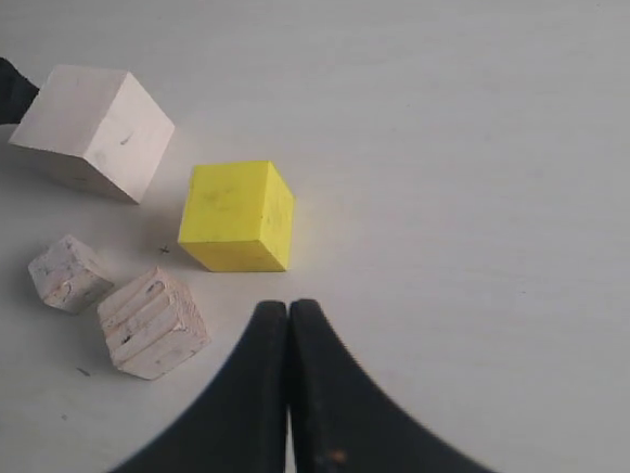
If the photo is cropped starting at the upper edge, would the base cube at 93,130 be removed before the smallest cube at 69,278?
A: yes
B: no
A: yes
In a Ken Burns effect going from the yellow cube at 235,229 to the base cube at 93,130, does the view drift right or left?
A: right
B: left
B: left
In a horizontally flipped copy of this photo, is the yellow cube at 235,229 to the right or left of the base cube at 93,130?
A: right
B: left
B: left
Measured horizontally, which side edge of the photo is a longer distance from the smallest cube at 69,278: left or right?
A: right
B: left
A: right
